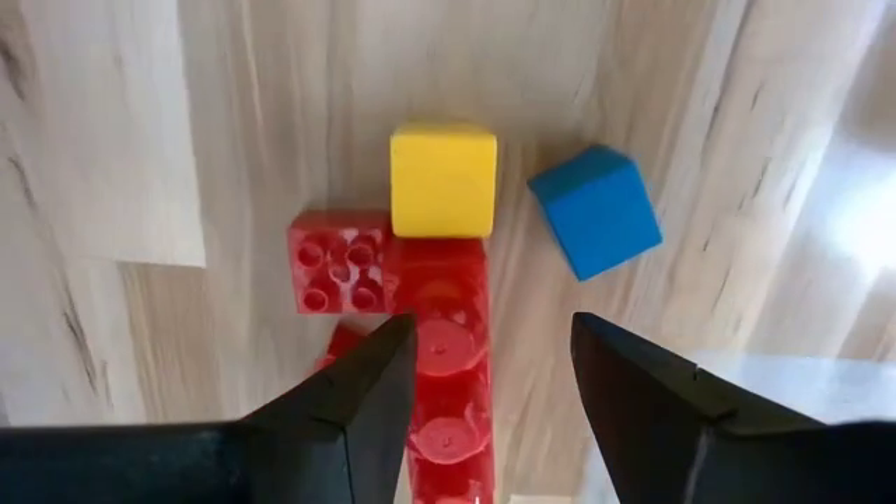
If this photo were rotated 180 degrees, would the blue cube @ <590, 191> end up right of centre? No
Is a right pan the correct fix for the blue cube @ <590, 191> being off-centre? Yes
